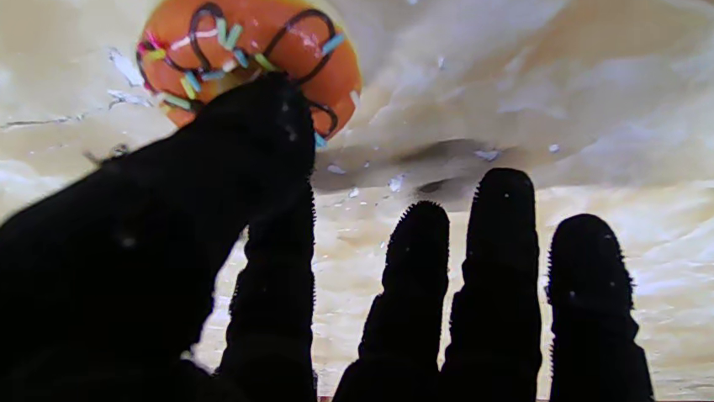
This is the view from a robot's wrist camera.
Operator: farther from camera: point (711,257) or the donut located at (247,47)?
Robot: Looks like point (711,257).
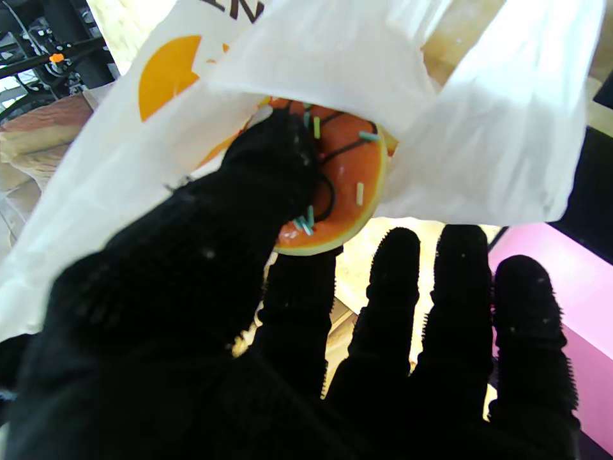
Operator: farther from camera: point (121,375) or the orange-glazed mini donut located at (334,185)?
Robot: Looks like the orange-glazed mini donut located at (334,185).
